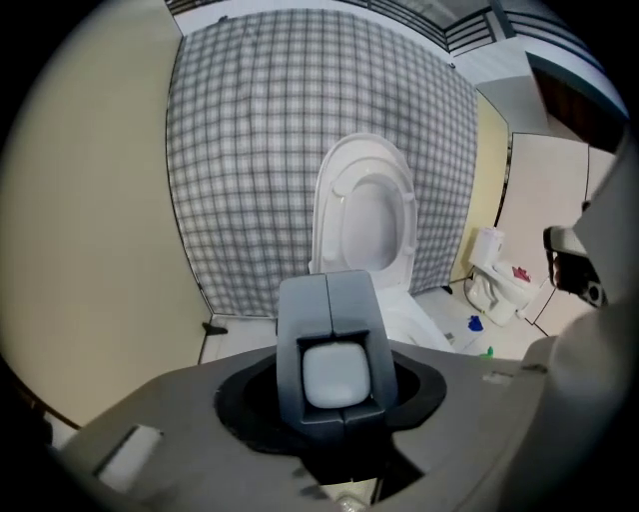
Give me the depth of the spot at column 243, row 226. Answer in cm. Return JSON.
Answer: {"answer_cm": 64.2}
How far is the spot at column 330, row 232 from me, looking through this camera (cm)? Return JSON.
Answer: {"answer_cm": 42.3}
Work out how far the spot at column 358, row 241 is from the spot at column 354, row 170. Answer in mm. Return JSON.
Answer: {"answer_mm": 230}
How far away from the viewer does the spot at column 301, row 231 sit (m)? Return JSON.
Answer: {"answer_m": 0.683}
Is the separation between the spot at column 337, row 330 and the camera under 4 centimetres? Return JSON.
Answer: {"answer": false}
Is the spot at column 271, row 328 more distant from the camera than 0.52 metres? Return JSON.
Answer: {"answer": true}
